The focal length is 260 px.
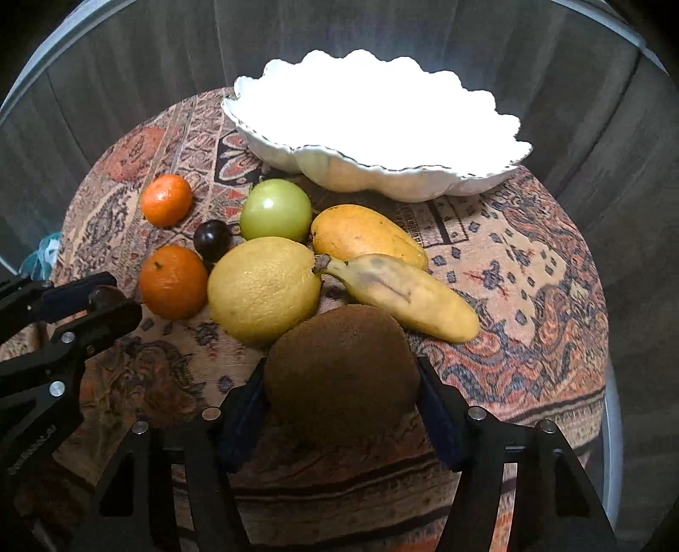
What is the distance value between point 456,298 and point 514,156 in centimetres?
13.9

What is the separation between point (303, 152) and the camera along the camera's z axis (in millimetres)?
129

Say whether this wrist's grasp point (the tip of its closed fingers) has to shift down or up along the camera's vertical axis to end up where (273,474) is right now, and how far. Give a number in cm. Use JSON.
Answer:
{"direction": "down", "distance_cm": 6.2}

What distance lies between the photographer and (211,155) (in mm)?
224

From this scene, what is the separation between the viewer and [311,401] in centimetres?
8.2

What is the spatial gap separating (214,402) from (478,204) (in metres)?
0.241

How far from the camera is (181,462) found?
0.055 meters

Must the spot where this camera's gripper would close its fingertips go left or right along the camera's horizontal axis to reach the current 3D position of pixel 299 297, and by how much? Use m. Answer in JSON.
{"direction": "left", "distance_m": 0.021}

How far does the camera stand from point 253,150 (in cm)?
15.9

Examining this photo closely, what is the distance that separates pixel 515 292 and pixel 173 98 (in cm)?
62.1

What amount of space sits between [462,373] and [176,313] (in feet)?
0.580

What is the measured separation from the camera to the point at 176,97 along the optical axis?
33.2cm

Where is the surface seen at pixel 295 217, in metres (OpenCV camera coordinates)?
(-0.028, -0.044, 0.150)

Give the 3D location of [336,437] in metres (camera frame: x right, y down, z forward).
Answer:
(-0.002, 0.052, 0.085)

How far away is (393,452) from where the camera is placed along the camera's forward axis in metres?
0.123

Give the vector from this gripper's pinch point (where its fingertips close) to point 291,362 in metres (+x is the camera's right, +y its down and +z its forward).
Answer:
(-0.019, -0.012, -0.041)

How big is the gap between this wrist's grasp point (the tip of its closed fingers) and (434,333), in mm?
50

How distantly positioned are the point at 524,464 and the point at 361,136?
0.921 ft

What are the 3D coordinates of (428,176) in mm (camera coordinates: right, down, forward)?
(46, -63, 127)

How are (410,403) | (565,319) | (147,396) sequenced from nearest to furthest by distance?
(410,403)
(147,396)
(565,319)

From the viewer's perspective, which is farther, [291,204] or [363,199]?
[363,199]

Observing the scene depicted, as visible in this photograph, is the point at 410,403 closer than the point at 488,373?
Yes

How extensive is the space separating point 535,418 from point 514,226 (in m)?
0.165

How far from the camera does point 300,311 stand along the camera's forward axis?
0.399 ft

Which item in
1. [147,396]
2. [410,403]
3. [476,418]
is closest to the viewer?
[476,418]

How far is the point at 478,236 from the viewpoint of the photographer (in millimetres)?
182

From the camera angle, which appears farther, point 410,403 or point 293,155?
point 293,155
